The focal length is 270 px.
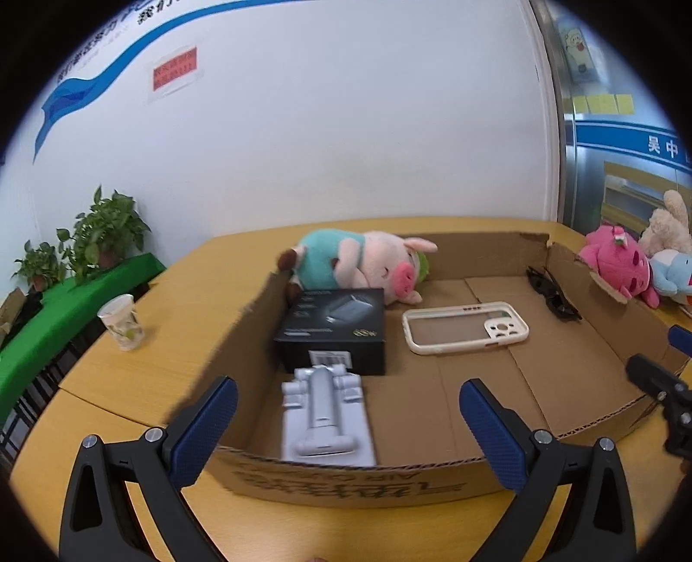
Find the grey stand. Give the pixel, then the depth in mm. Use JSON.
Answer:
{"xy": [322, 415], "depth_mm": 190}

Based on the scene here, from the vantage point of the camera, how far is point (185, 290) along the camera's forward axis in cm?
49.1

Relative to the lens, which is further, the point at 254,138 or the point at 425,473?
the point at 254,138

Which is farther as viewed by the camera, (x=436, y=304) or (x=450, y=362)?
(x=436, y=304)

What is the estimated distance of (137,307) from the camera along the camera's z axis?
0.45 metres

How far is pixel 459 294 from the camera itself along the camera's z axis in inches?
14.48

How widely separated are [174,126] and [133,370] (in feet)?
2.99

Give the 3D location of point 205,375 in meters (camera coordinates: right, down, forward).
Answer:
(-0.098, 0.053, 0.159)

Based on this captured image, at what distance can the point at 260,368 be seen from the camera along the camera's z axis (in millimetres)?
235

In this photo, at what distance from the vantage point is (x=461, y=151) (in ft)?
2.38

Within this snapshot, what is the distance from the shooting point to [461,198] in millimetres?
809

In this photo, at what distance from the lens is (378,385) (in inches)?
9.48

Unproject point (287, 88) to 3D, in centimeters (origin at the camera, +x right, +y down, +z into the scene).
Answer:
(-19.4, -67.7, 64.0)

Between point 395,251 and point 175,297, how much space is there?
0.44 meters

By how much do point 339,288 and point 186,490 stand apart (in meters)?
0.27

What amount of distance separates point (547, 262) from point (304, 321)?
438 mm

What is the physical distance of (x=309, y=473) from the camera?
0.366ft

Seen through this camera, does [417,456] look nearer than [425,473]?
No
